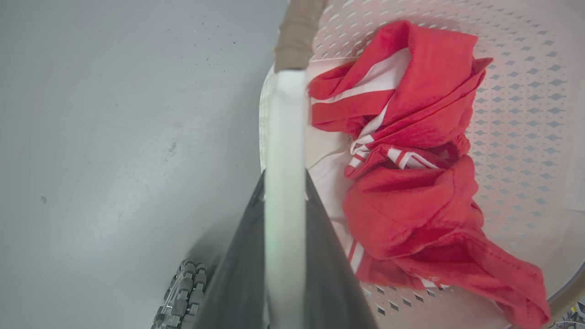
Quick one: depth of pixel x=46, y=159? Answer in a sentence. It's 0.374 metres away.
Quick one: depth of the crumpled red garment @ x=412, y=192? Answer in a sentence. It's 0.207 metres away.
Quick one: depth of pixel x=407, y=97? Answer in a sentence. It's 0.206 metres away.
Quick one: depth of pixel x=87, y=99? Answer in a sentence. It's 0.377 metres away.
